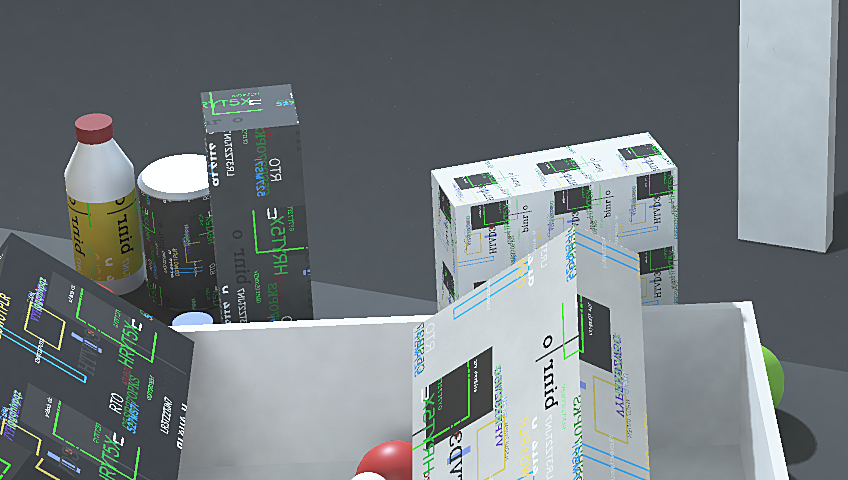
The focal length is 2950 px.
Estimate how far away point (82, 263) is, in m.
2.410
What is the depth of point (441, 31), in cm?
489.1
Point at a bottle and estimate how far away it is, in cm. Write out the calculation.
Position in the image: (104, 208)
Edge pixels: (68, 209), (136, 201)
Span in pixels = sqrt((136 - 68)^2 + (209 - 201)^2) = 68 px
Real span: about 5.6 cm
Depth = focal length * real span / span in pixels = 2950 * 5.6 / 68 = 242.9 cm
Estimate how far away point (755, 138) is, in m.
4.138
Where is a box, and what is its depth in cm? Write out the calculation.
Position in the image: (257, 204)
Edge pixels: (211, 209), (304, 201)
Span in pixels = sqrt((304 - 211)^2 + (209 - 201)^2) = 93 px
Real span: about 7.0 cm
Depth = focal length * real span / span in pixels = 2950 * 7.0 / 93 = 222.0 cm
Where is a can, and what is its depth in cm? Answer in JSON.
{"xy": [178, 233], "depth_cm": 234.9}
